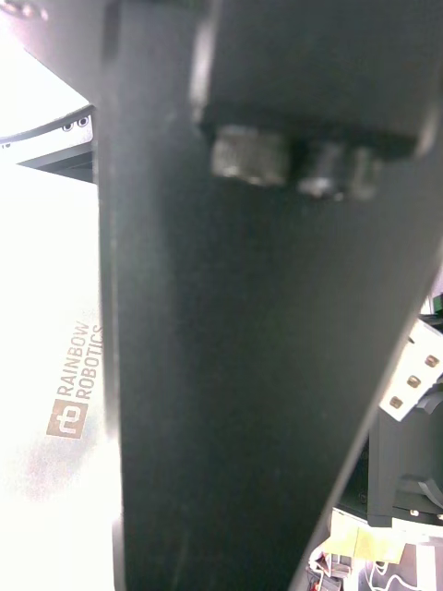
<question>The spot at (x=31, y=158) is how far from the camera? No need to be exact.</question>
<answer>The camera is 27 centimeters from the spot at (x=31, y=158).</answer>
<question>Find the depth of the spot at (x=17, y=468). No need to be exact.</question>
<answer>It's about 17 centimeters away.</answer>
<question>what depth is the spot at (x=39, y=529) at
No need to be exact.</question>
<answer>16 centimeters or so.</answer>
